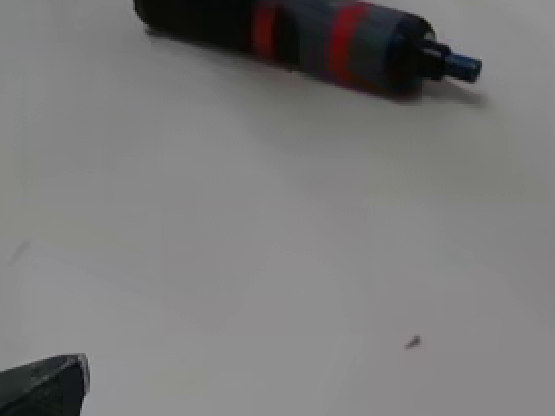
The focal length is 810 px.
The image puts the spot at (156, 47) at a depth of 0.401 m.
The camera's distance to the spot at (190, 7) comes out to 0.382 m.
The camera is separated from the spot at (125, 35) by 0.412 m.
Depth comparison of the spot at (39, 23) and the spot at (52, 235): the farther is the spot at (39, 23).
